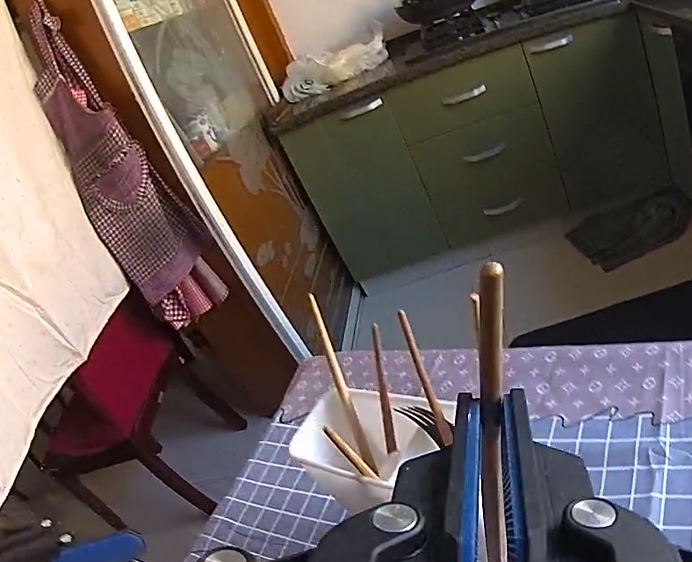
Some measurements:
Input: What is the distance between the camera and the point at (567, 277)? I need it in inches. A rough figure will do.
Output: about 67 in
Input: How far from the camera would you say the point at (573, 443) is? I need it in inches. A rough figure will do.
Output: about 16 in
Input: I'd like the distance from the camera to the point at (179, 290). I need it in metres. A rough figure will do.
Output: about 1.52 m
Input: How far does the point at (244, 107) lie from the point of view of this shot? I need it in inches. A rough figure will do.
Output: about 68 in
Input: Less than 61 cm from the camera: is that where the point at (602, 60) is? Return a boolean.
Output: false
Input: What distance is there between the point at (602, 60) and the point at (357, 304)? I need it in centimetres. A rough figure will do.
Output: about 128 cm
